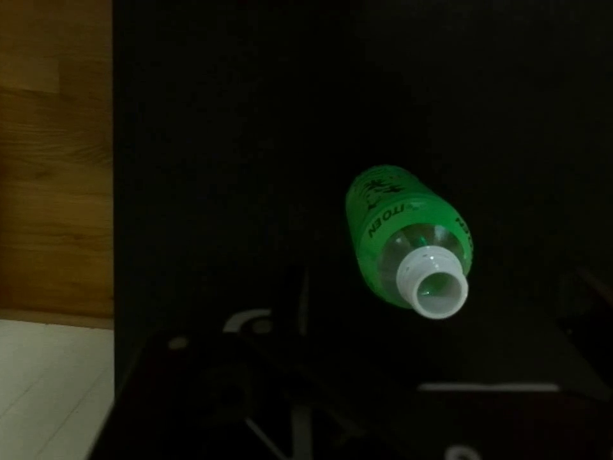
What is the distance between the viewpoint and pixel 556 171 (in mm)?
390

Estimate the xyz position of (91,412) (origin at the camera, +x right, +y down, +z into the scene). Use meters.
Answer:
(-0.305, 0.261, 0.695)

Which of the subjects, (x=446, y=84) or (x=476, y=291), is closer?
(x=446, y=84)

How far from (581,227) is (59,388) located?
74.1 cm

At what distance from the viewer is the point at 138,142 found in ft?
1.311

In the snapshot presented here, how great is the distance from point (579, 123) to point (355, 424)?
1.290 ft

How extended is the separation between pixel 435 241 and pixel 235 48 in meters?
0.243

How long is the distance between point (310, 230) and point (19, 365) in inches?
24.62

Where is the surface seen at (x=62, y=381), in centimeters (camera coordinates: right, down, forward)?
(-37.6, 23.4, 75.8)

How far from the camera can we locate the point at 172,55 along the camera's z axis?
380 millimetres

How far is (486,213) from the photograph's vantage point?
403mm

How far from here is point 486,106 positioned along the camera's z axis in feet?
1.244

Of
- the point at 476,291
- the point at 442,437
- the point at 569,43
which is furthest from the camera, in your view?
the point at 476,291

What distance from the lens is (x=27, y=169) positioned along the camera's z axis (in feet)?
2.860

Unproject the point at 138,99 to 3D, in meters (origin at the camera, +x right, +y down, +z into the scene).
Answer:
(-0.135, -0.105, 0.390)

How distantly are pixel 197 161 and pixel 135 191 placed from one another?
6.0cm

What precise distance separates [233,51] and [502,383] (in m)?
0.393

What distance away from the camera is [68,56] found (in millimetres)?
822

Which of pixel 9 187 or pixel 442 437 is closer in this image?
pixel 442 437

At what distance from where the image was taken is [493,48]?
368 mm

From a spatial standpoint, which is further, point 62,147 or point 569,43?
point 62,147

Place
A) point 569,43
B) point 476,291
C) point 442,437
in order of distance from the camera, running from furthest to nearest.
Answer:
point 476,291 > point 569,43 > point 442,437

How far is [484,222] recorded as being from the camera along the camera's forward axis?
0.405 m
